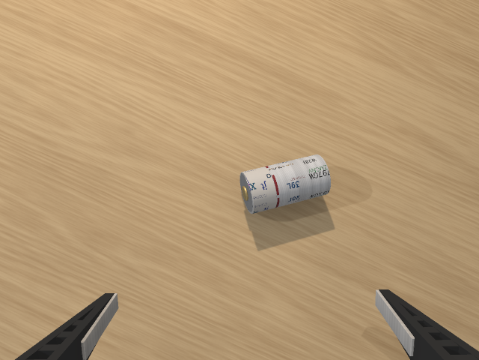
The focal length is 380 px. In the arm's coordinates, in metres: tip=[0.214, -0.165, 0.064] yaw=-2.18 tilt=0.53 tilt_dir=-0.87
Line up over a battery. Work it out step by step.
Battery: at (284, 183)
Where the gripper would land: (222, 304)
Gap right in the image ≈ 0.034 m
Gap up in the image ≈ 0.066 m
Image right, in the arm's axes = (cos(yaw), sin(yaw)) = (cos(-2.18), sin(-2.18)) = (-0.572, -0.820)
Image up, in the arm's axes = (-sin(yaw), cos(yaw)) = (0.820, -0.572)
Move = gap right × image right + gap up × image up = 0.034 × (-0.572, -0.820) + 0.066 × (0.820, -0.572) = (0.035, -0.066) m
Goal = tip + move = (0.214, -0.165) + (0.035, -0.066) = (0.249, -0.231) m
Distance to move = √(0.035² + (-0.066)²) = 0.075 m
Lined up already (within 0.02 m)? 0.075 ≥ 0.02, so no
